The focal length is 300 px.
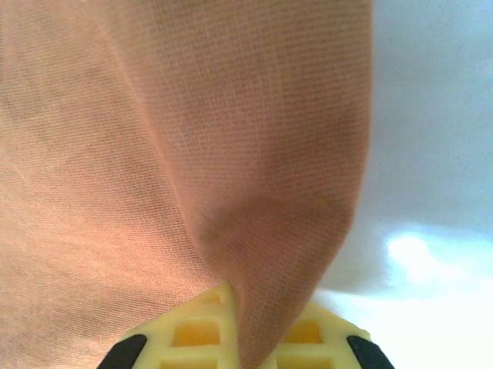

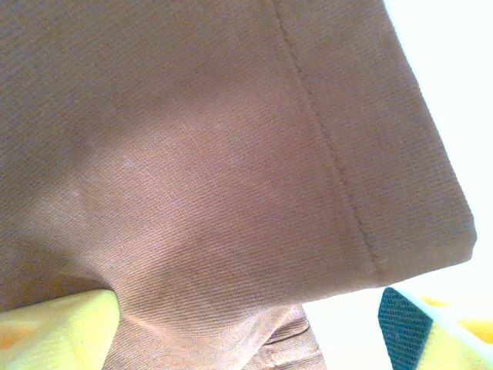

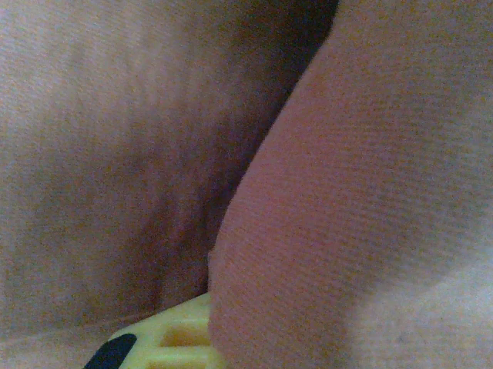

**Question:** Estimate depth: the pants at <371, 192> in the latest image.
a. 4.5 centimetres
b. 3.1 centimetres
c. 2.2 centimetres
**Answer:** a. 4.5 centimetres

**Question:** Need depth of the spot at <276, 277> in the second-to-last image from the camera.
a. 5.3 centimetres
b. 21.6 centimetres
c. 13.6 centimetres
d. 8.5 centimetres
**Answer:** d. 8.5 centimetres

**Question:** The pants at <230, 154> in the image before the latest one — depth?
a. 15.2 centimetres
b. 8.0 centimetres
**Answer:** b. 8.0 centimetres

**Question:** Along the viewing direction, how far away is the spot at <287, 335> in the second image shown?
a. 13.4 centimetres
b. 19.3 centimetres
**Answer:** a. 13.4 centimetres

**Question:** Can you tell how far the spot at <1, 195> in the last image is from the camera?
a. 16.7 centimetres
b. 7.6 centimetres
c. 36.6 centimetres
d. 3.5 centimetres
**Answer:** b. 7.6 centimetres

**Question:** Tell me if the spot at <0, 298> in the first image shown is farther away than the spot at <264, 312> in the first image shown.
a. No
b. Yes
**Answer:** b. Yes

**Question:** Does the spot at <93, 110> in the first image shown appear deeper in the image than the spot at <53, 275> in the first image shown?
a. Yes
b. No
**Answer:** b. No

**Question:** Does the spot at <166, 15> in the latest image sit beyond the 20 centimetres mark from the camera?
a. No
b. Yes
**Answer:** a. No

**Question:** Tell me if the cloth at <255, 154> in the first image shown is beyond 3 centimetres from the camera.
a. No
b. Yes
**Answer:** b. Yes

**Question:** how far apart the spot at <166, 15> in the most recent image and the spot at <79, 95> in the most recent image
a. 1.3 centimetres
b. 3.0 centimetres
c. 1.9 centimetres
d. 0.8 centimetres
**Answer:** b. 3.0 centimetres

